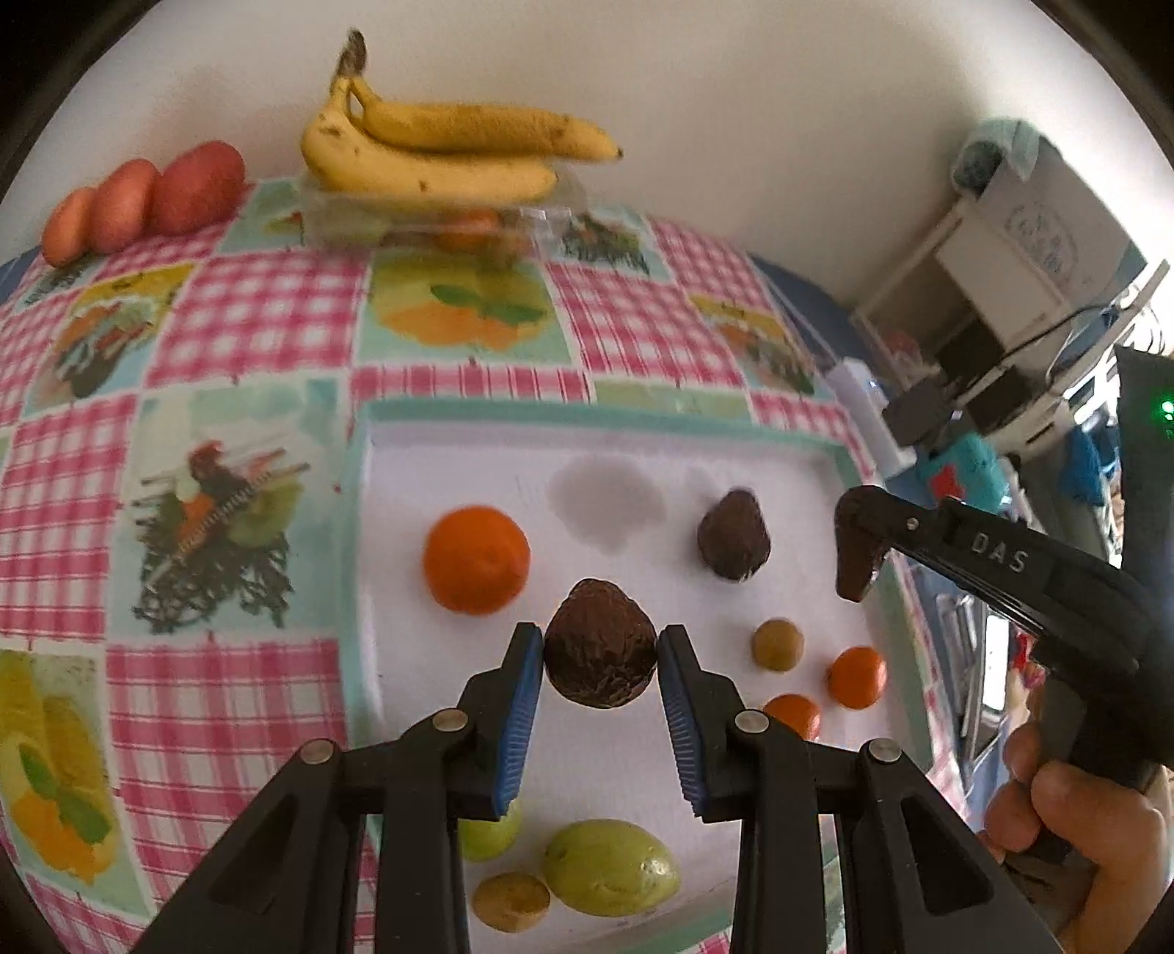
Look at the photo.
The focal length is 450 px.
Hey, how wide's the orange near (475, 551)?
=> 0.037m
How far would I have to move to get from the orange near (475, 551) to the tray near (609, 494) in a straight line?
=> 0.087m
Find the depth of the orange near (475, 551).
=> 0.146m
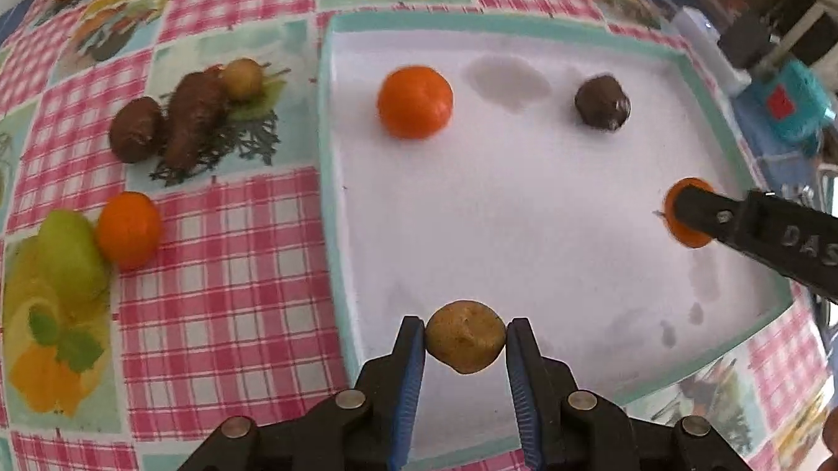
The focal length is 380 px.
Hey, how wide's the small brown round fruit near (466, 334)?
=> 0.024m
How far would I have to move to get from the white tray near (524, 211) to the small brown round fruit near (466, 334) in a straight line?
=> 0.104m
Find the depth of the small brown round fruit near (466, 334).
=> 0.111m
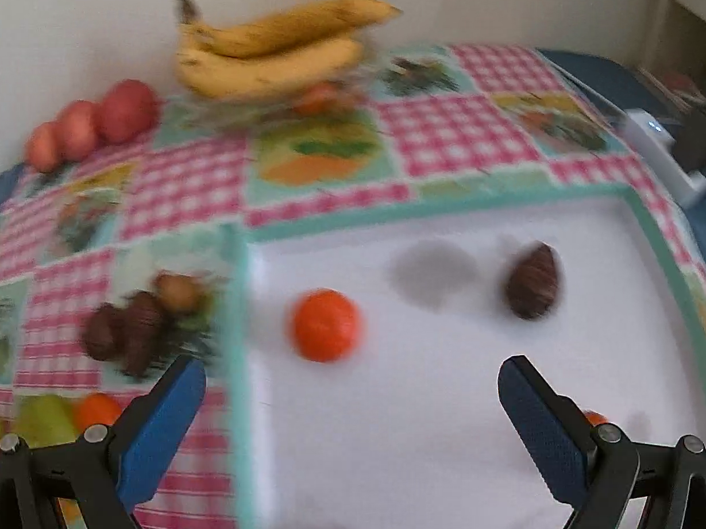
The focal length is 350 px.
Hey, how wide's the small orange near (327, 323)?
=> 0.037m
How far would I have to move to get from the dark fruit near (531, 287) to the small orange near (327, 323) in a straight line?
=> 0.112m
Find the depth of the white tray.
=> 0.166m
